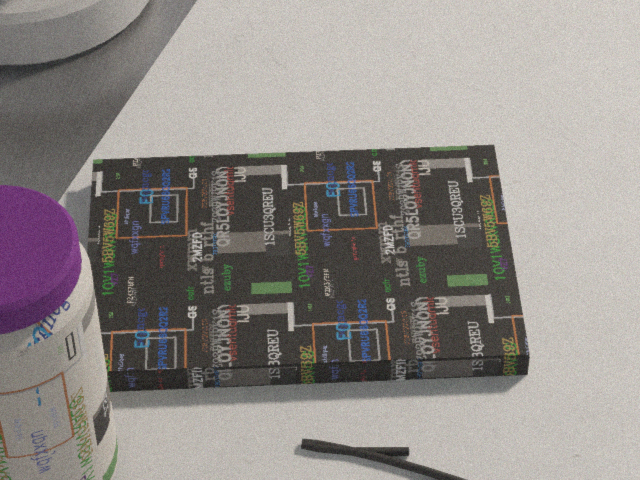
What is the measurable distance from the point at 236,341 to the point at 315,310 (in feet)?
0.13

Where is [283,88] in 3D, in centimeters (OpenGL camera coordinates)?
(-1.9, 7.8, -89.6)

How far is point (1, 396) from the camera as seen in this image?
63.9cm

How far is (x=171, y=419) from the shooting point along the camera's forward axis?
74.9 cm

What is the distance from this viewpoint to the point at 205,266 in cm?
79.2

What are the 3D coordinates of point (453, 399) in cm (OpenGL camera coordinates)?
(5.8, -6.9, -75.5)

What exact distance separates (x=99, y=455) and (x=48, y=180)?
0.20 m

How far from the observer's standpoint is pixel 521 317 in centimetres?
77.0

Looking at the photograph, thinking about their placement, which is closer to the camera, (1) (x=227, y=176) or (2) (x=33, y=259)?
(2) (x=33, y=259)

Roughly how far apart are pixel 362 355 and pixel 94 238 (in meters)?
0.14

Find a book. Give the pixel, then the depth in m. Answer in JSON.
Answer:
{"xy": [304, 268], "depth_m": 0.791}

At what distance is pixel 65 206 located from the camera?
0.84 metres

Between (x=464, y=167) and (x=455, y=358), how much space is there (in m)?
0.12

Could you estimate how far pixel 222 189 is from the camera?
82.7 cm

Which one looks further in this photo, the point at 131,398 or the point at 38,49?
the point at 38,49

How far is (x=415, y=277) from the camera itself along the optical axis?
787 millimetres

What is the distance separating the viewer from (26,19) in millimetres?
888

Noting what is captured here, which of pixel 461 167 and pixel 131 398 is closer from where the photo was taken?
pixel 131 398
